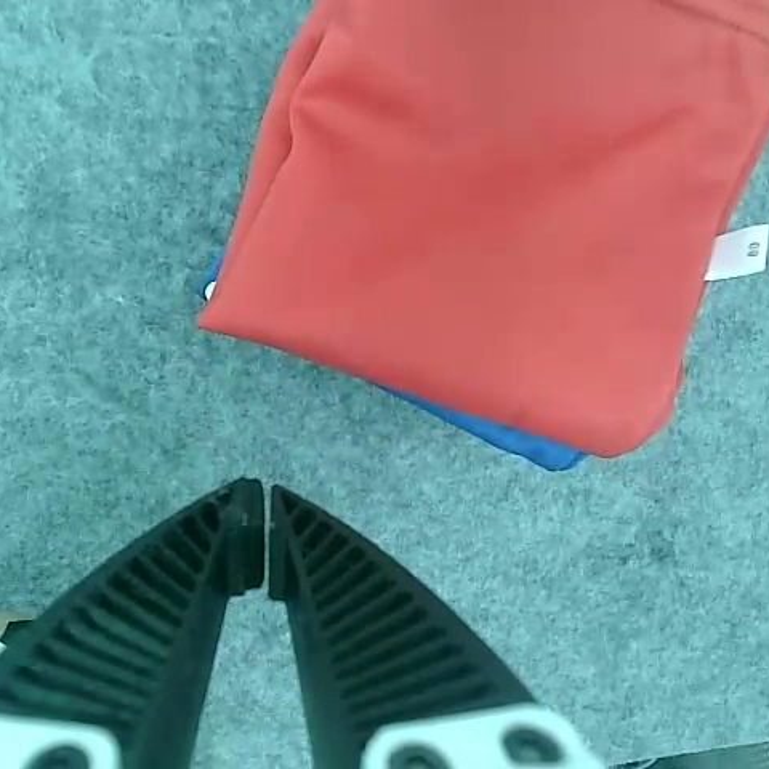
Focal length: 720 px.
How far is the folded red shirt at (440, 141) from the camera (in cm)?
21.6
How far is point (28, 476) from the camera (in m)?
0.253
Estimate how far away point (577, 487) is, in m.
0.304
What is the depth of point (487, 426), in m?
0.246
